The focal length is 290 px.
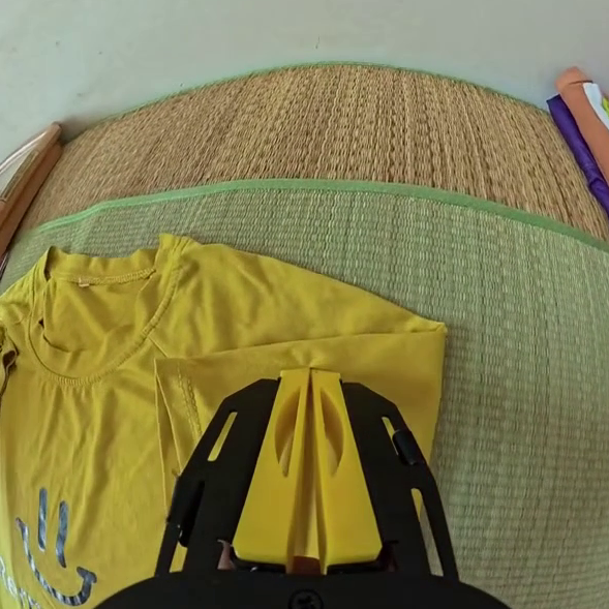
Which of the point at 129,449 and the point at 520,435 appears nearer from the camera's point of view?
the point at 520,435

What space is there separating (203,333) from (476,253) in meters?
0.259

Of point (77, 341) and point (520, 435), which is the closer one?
point (520, 435)

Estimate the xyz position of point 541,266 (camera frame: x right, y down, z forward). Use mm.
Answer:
(231, -52, 235)

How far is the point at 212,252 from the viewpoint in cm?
27.4

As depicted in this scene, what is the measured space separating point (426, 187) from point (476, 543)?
0.330 m

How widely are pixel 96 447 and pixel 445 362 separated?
32.8cm

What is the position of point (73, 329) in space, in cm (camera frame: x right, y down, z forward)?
(-26.0, 1.2, 26.8)

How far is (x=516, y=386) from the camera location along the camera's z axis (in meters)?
0.193

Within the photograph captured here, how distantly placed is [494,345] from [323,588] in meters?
0.235

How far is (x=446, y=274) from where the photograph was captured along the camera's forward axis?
242 millimetres

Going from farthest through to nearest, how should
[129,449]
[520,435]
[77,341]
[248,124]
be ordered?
[248,124]
[77,341]
[129,449]
[520,435]

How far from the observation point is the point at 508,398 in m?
0.190

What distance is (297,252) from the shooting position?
10.68 inches

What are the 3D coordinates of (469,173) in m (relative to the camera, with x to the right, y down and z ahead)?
(0.182, -0.158, 0.290)

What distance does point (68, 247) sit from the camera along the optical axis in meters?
0.343

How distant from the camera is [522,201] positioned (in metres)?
0.269

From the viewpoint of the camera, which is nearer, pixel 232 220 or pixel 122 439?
pixel 122 439

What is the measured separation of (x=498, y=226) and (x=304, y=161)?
0.722 ft

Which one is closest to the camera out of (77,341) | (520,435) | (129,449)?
(520,435)

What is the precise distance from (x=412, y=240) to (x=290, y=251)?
0.113 meters

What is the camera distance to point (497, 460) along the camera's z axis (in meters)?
0.171

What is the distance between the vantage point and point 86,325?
0.873ft
